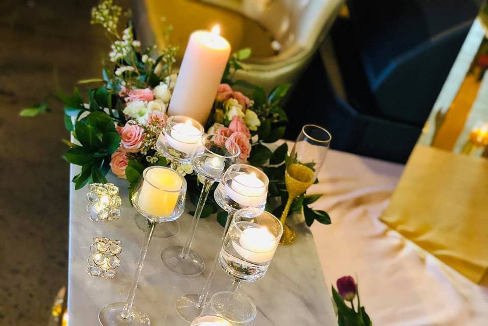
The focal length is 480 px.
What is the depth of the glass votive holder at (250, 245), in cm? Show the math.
Endpoints: (265, 210), (238, 280)
Physical span ≈ 10.8 cm
Apparent span = √((265 − 238)² + (280 − 210)²) = 75 px
Distance = focal length × physical span / apparent span = 480 × 10.8 / 75 = 69.1 cm
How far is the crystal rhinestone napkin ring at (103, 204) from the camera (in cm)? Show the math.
Endpoints: (104, 183), (104, 221)
Physical span ≈ 7.2 cm
Apparent span = 221 − 183 = 38 px
Distance = focal length × physical span / apparent span = 480 × 7.2 / 38 = 90.9 cm
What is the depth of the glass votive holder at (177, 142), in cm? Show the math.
Endpoints: (190, 117), (169, 159)
Physical span ≈ 8.5 cm
Apparent span = √((190 − 169)² + (159 − 117)²) = 47 px
Distance = focal length × physical span / apparent span = 480 × 8.5 / 47 = 86.8 cm
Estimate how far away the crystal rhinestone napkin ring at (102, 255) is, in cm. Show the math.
Endpoints: (107, 238), (100, 277)
Physical span ≈ 6.7 cm
Apparent span = √((107 − 100)² + (277 − 238)²) = 40 px
Distance = focal length × physical span / apparent span = 480 × 6.7 / 40 = 80.4 cm
